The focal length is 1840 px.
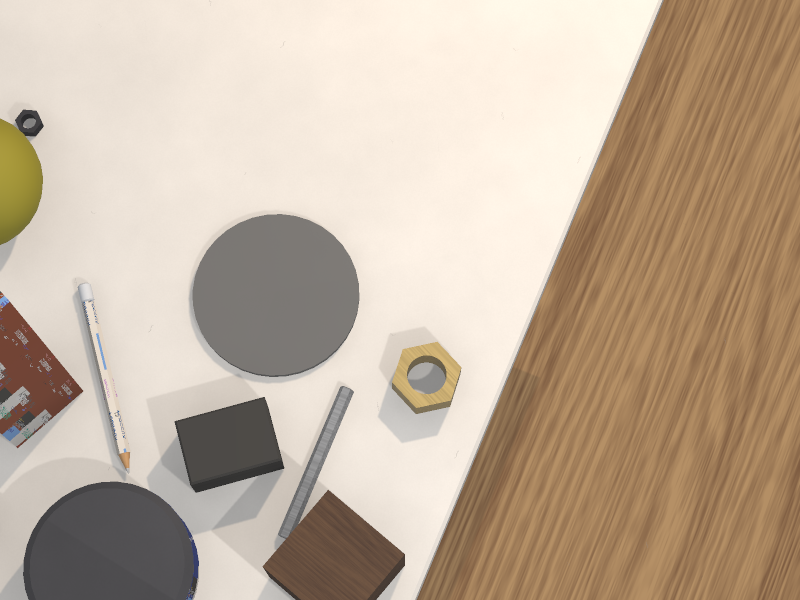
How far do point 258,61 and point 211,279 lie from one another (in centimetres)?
12.8

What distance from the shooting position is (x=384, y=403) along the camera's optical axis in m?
0.970

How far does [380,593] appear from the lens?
93.9 centimetres

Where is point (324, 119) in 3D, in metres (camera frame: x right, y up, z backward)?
(-0.041, 0.099, -1.010)

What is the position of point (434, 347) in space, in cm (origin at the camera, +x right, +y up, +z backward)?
(1.8, -2.5, -96.0)

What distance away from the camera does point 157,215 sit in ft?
3.269

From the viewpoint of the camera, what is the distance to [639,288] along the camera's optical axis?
1.742 m

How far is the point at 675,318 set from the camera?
1.734 metres

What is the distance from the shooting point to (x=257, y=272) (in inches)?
38.74

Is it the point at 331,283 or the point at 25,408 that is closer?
the point at 25,408

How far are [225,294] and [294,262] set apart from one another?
0.041 meters

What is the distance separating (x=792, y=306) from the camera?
1737mm

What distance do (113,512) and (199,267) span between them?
0.144 metres

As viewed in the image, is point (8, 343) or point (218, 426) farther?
point (218, 426)

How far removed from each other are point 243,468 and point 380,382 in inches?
3.54

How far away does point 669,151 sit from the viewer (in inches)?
69.93

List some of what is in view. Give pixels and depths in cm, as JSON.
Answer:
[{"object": "nut", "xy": [426, 356], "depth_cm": 96.2}, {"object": "block", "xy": [334, 556], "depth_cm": 90.0}]

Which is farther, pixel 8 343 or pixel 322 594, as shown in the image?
pixel 322 594
